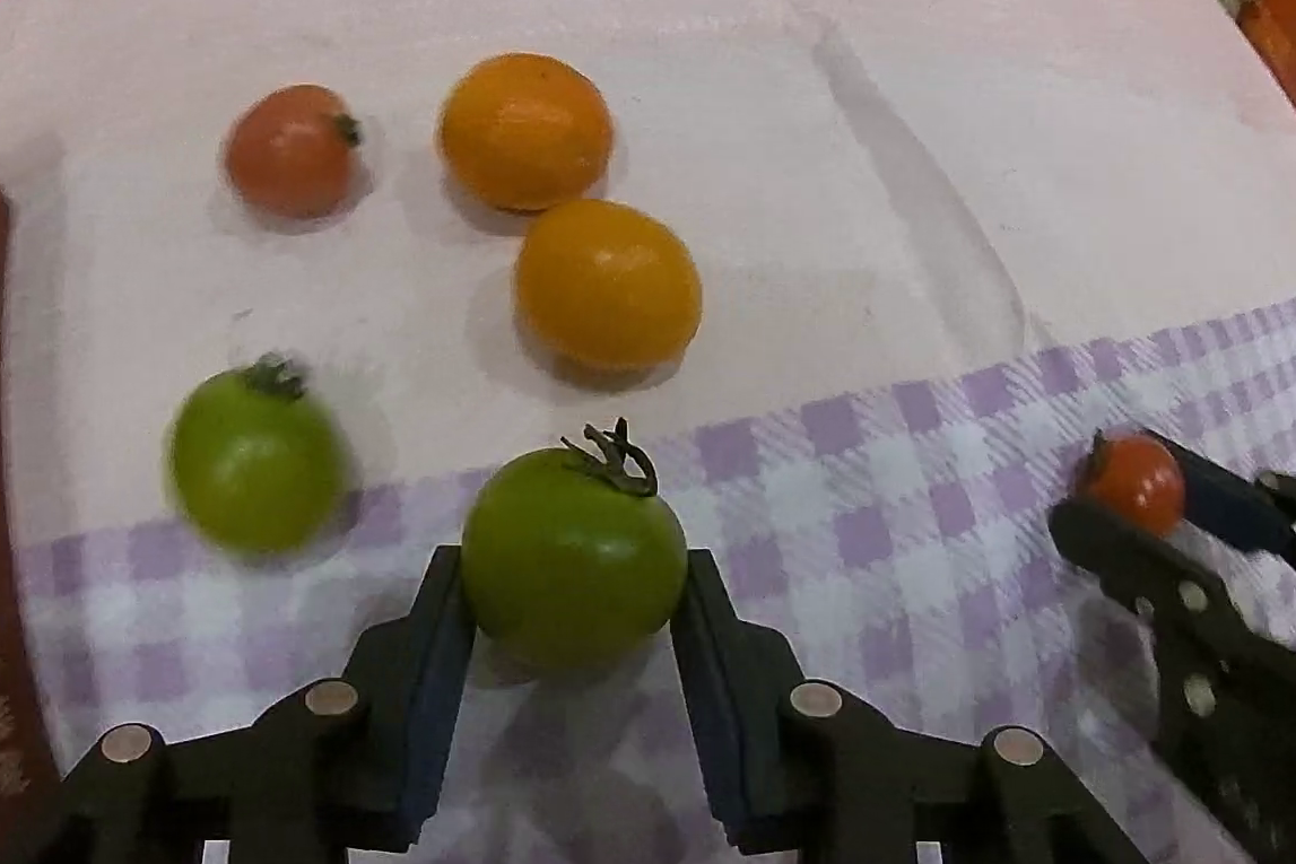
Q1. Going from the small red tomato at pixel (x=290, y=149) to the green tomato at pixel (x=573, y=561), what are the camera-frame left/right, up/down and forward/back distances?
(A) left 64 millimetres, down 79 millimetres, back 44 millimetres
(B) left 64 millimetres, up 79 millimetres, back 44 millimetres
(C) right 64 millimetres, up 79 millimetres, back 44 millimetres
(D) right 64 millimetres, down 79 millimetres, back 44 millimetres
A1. (D)

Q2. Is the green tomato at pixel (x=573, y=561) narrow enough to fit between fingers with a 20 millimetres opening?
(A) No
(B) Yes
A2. (A)

